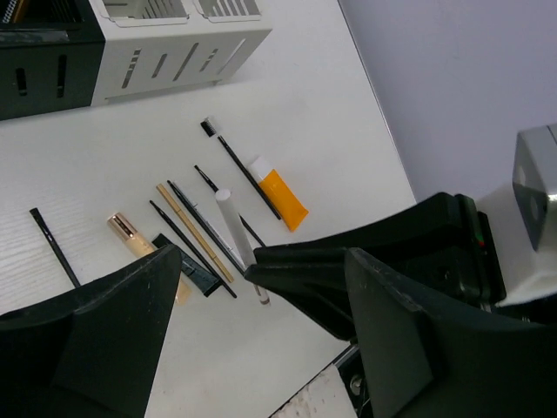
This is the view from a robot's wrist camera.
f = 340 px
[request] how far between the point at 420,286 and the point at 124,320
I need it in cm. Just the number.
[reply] 8.4
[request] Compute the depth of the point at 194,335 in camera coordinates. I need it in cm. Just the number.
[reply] 40.3
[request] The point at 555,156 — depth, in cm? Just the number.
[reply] 12.7
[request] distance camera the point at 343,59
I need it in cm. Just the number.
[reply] 64.4
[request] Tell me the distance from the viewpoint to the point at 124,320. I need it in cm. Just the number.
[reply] 9.5
